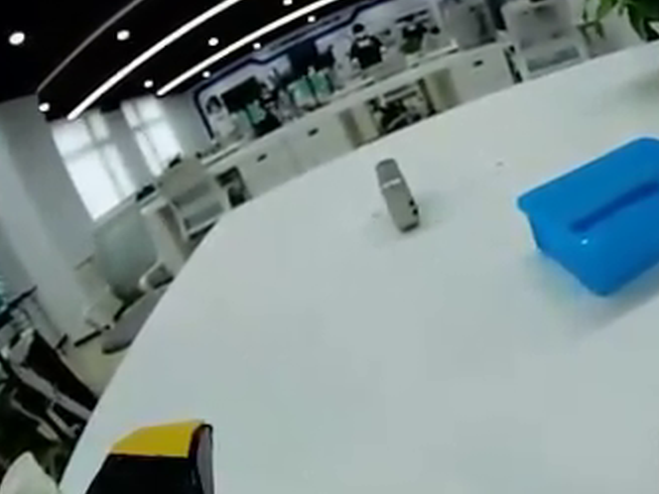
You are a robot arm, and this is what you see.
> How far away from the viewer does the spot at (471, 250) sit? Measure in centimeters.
~40.8 centimetres
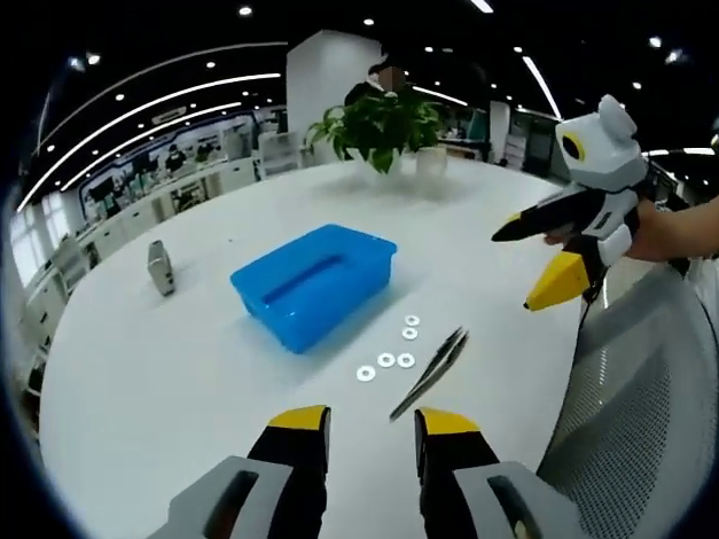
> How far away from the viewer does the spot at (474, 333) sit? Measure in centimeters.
~23.0 centimetres
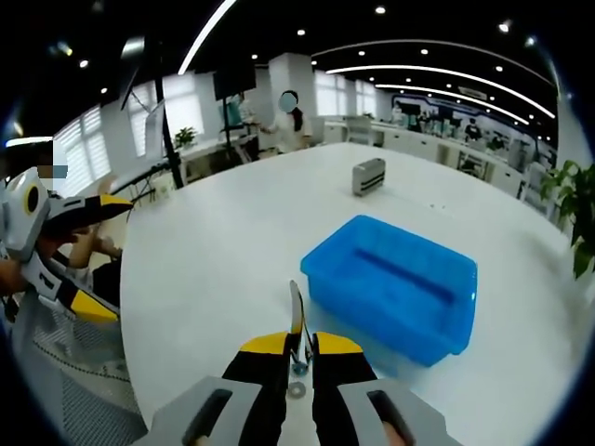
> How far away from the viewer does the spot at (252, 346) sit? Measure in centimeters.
~8.2 centimetres
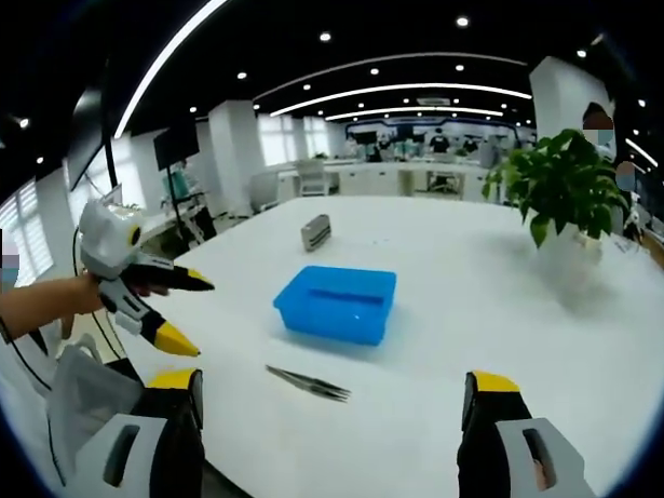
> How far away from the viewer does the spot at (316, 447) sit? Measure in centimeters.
~16.7 centimetres
